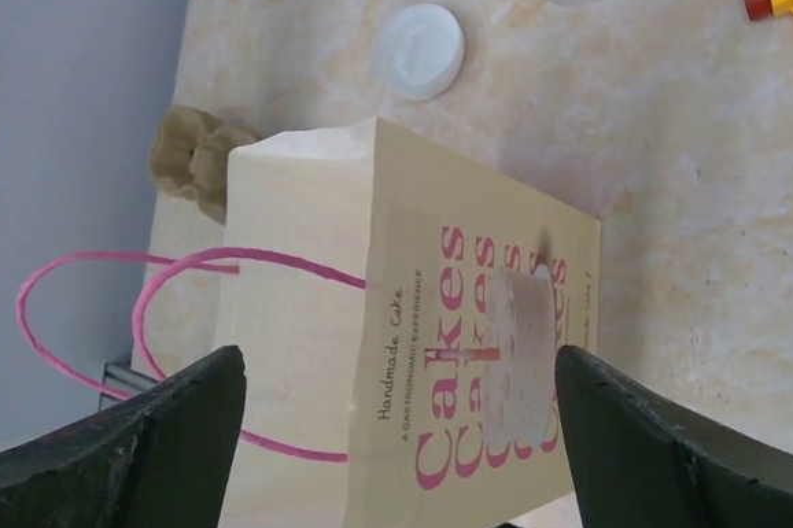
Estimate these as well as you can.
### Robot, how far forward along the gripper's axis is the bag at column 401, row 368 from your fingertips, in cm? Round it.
6 cm.

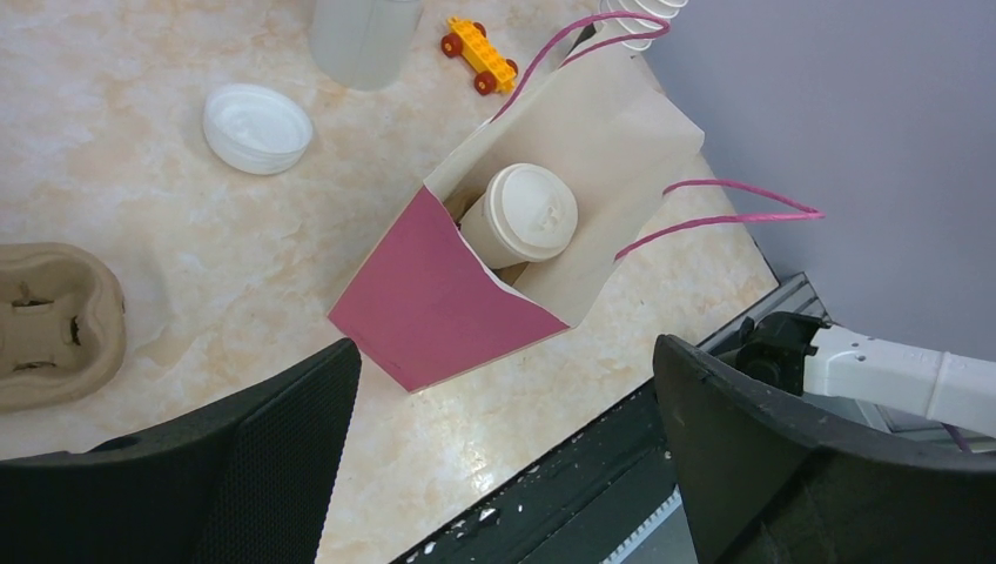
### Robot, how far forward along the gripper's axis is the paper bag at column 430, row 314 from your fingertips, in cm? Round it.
12 cm.

